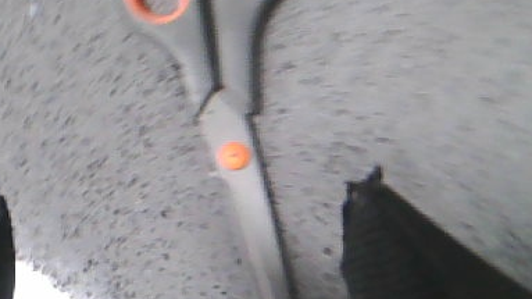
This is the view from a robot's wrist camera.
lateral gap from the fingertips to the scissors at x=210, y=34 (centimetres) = right: 1.2
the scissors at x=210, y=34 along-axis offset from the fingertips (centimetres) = 14.2
